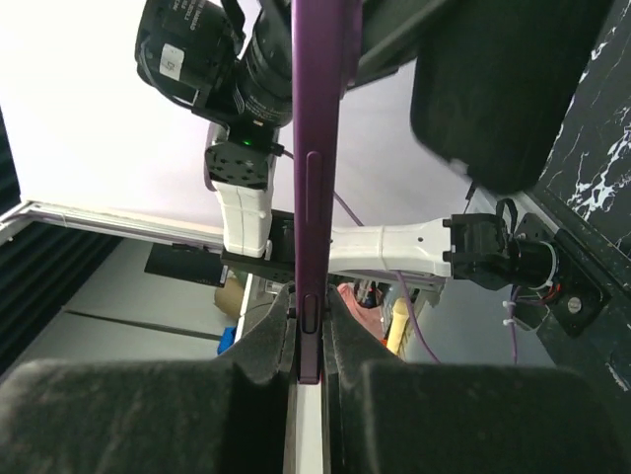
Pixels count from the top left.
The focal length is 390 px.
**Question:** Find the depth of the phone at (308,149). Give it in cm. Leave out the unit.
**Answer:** 7.5

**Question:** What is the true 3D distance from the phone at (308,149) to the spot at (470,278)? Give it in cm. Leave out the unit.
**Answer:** 46.1

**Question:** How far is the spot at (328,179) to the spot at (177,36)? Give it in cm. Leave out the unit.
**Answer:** 21.7

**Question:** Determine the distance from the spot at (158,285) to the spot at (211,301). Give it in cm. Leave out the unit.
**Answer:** 51.0

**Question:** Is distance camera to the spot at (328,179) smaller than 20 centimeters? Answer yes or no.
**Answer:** yes

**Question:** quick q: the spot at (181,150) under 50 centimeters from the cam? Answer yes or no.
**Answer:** no

